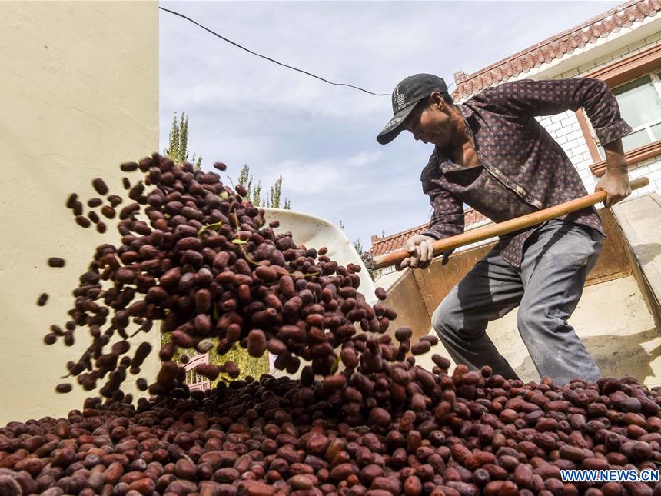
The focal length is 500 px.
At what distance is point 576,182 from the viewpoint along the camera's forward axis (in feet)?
8.34

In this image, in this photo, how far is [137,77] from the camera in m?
2.97

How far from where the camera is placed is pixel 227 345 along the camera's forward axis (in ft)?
4.50

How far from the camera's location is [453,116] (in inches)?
103

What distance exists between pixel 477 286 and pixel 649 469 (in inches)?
59.2

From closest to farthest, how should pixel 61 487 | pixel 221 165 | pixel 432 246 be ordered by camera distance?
pixel 61 487, pixel 221 165, pixel 432 246

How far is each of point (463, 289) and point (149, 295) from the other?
1.75m

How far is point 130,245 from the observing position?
153 centimetres

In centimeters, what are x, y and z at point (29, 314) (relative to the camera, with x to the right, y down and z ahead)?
(-126, 28, 210)

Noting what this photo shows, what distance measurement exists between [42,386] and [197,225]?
46.4 inches

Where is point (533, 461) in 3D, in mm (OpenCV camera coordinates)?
(492, 518, 1204)

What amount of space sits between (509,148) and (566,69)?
9.23 metres

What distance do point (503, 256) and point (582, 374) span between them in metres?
0.79

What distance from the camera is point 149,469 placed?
1.14 metres

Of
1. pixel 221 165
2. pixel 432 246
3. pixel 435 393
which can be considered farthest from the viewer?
pixel 432 246

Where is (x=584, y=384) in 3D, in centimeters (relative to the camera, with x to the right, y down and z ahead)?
(82, 44, 161)

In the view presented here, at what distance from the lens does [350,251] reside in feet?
10.7

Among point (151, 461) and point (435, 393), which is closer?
point (151, 461)

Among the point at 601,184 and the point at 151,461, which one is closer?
the point at 151,461

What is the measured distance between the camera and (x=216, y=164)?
1.86 m

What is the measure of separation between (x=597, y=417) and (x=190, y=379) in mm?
6008

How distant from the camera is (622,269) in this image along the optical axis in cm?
416
